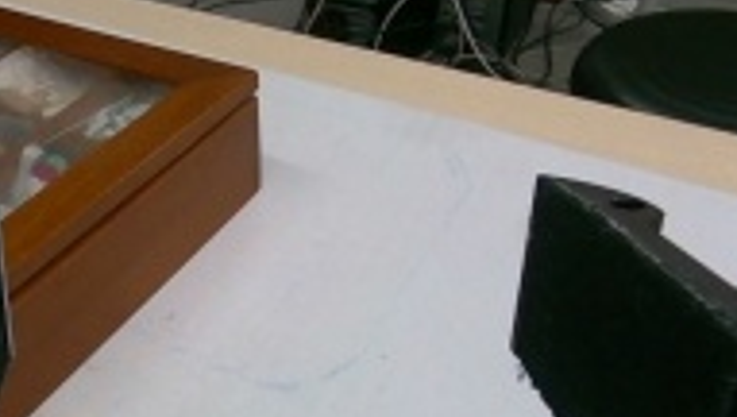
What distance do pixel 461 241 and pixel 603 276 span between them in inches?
11.39

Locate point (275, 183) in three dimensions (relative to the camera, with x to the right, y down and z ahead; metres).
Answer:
(-0.046, -0.012, 0.407)

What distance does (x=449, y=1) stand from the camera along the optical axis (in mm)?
1760

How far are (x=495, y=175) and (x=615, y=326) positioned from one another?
13.11 inches

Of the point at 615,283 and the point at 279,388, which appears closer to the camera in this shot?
the point at 615,283

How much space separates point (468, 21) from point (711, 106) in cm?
95.6

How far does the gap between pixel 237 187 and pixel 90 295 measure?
0.099 meters

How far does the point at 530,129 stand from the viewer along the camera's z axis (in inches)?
18.79

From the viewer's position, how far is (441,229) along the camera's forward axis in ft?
1.273

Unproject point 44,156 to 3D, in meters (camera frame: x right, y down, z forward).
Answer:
(-0.131, -0.022, 0.326)

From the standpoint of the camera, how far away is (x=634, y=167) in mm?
439

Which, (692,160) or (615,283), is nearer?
(615,283)

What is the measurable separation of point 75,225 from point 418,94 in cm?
26.4

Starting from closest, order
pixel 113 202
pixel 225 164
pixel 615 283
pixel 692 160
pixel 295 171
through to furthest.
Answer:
pixel 615 283 → pixel 113 202 → pixel 225 164 → pixel 295 171 → pixel 692 160

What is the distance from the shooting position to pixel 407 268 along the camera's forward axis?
1.203 ft

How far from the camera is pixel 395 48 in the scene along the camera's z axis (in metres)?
1.785

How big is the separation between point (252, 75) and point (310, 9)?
140.2 cm

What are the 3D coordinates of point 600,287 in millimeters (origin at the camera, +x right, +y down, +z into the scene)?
(24, 9, 95)

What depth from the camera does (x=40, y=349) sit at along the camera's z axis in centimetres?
28.2

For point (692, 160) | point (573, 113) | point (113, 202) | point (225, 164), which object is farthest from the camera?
point (573, 113)

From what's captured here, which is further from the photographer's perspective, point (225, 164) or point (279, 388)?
point (225, 164)

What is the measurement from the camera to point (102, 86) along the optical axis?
36.5 centimetres

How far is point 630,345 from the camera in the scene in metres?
0.089
